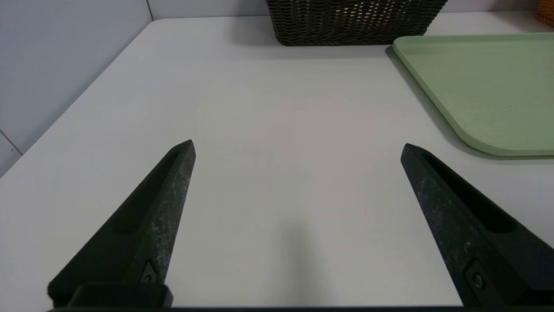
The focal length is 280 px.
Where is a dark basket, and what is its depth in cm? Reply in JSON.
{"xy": [312, 22], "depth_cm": 41.3}
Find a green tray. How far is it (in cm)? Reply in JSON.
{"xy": [483, 75], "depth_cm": 35.7}
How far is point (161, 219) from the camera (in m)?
0.08
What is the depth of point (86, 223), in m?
0.21
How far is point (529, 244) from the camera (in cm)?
7.0
